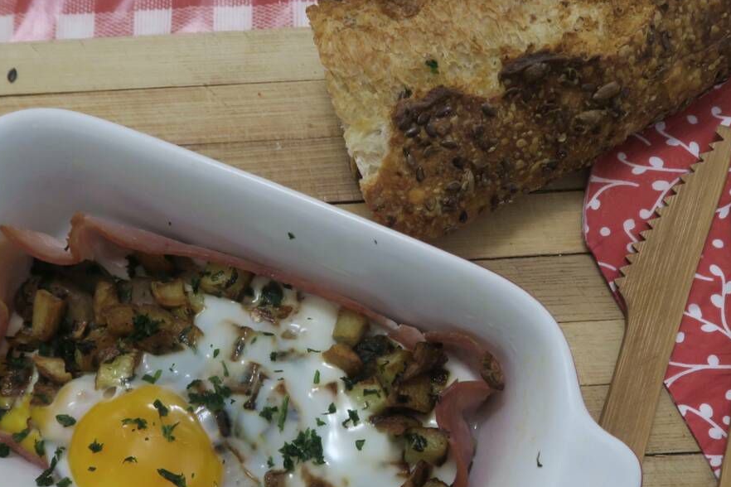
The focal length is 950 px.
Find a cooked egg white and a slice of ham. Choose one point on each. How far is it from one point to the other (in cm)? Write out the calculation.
Cooked egg white: pixel (241, 441), depth ~ 28.2 cm
Slice of ham: pixel (131, 238), depth ~ 27.7 cm
Difference across the image ~ 6.7 cm
Depth difference = 28.2 - 27.7 = 0.5 cm
Straight-line distance = sqrt(difference across the image**2 + depth difference**2) = sqrt(6.7**2 + 0.5**2) = 6.7 cm
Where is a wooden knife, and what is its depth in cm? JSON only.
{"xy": [661, 291], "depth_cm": 29.6}
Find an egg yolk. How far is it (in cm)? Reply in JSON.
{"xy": [145, 459], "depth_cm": 27.1}
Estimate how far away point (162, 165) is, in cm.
25.7
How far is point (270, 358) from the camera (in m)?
0.281
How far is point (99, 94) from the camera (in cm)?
30.5
